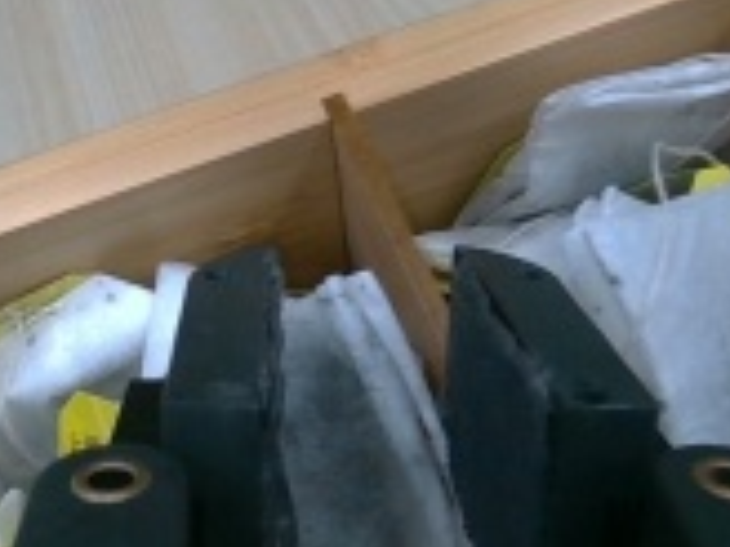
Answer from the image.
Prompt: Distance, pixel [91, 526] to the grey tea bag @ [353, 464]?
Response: Approx. 4.9 centimetres.

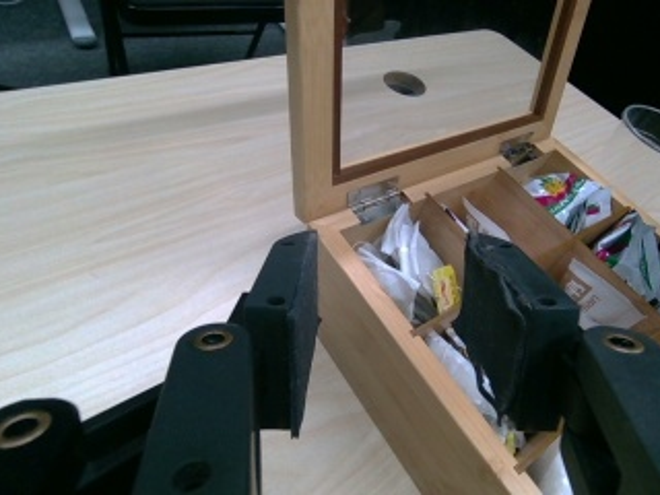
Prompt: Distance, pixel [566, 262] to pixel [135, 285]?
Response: Approx. 26.6 centimetres.

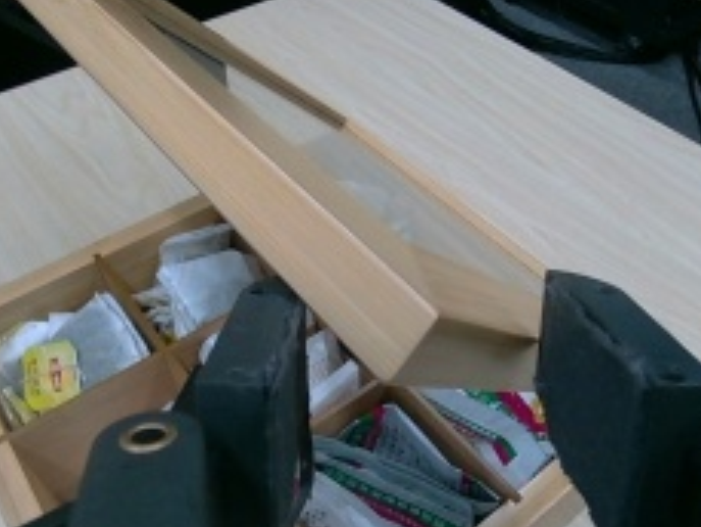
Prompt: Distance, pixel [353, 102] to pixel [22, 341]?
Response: Approx. 32.2 centimetres.

